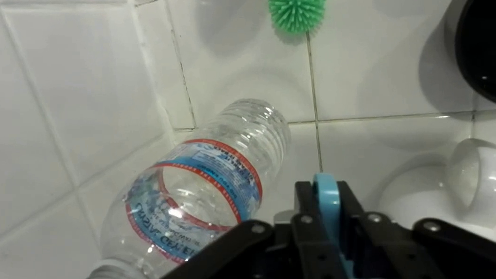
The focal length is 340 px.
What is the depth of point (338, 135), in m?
0.28
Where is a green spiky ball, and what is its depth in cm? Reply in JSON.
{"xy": [295, 6], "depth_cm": 22.5}
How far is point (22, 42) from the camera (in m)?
0.20
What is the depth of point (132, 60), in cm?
28.6
